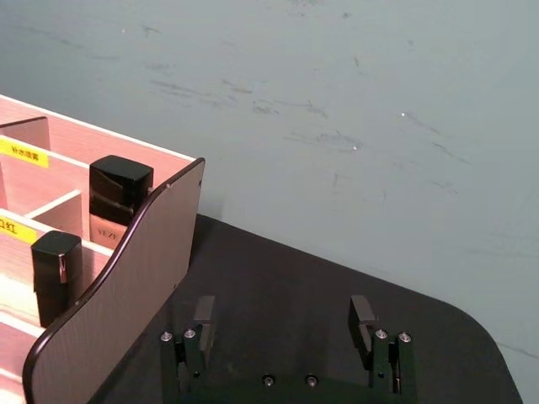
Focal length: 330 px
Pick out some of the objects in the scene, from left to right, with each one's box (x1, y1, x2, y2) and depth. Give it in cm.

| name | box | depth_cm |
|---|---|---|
| wooden organizer shelf | [0, 96, 205, 404] | 27.2 |
| black cap bottle | [89, 155, 153, 248] | 22.8 |

